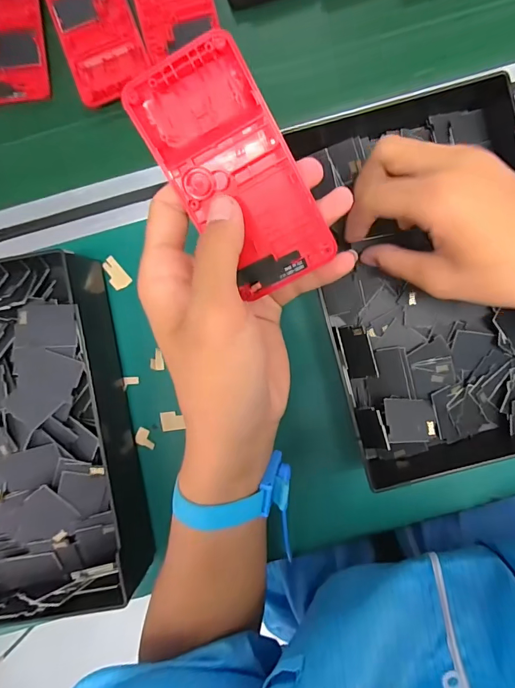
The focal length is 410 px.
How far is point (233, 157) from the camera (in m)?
0.20
